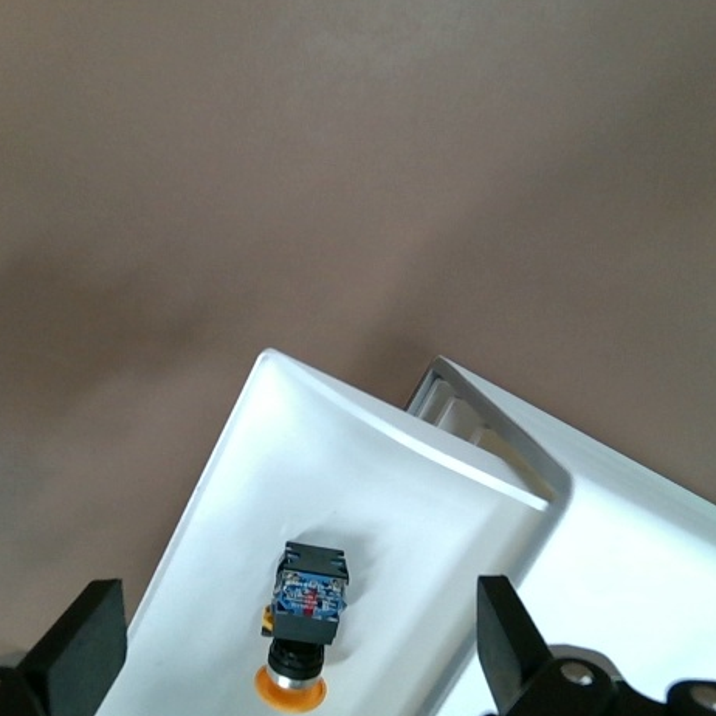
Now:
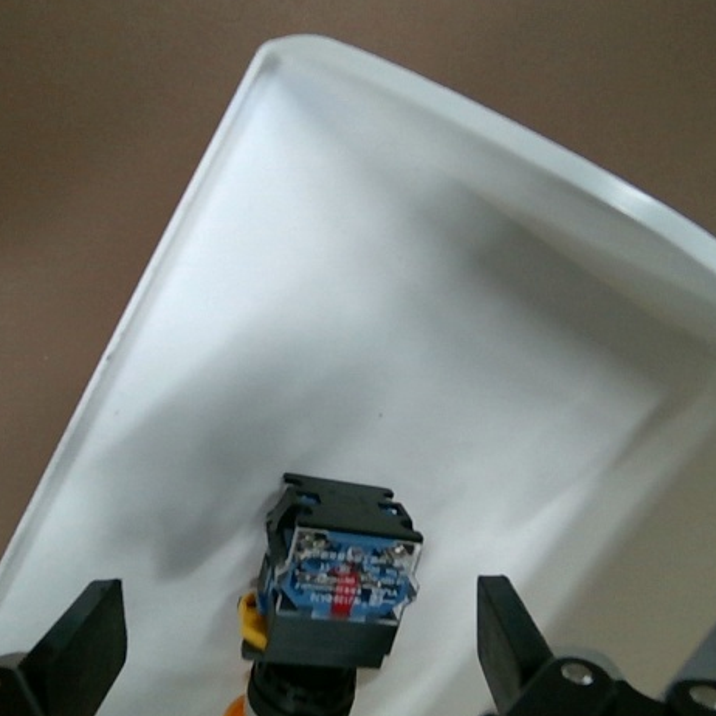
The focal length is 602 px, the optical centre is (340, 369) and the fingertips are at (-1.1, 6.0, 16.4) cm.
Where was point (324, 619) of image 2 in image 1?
[300, 616]
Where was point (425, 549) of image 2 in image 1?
[356, 582]
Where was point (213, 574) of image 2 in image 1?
[257, 593]
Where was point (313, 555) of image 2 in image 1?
[291, 584]
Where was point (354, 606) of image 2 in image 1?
[314, 610]
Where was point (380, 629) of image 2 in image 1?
[329, 623]
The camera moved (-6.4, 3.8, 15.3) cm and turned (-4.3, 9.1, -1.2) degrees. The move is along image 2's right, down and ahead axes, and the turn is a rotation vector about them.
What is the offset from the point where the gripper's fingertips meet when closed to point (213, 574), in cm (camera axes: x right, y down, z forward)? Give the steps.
Same point in image 1: (257, 593)
Lens distortion: small
With the camera's turn undone = (257, 593) rotated by (4.3, -9.1, 1.2) degrees = (156, 547)
Parallax in x = 156 - 213 = -57 px
Pixels from centre = 156 - 340 = -184 px
Depth = (focal length · move right - pixels from centre · move ahead) / parallax = (602 · (-6.4) - (-184) · 15.3) / (-57) = (-3852.8 - (-2815.2)) / (-57) = -1037.6 / (-57) = 18.2 cm
Right of the camera = (x - centre x) · depth / focal length = (213 - 340) · 18.2 / 602 = -3.8 cm
Down from the camera = (y - centre y) · depth / focal length = (574 - 369) · 18.2 / 602 = 6.2 cm
From the fingertips = (right, down, depth) - fingertips = (-3.8, 6.2, 18.2) - (-1.1, 6.0, 16.4) = (-2.7, 0.2, 1.8) cm
If I closed now, would that point be between the fingertips? no
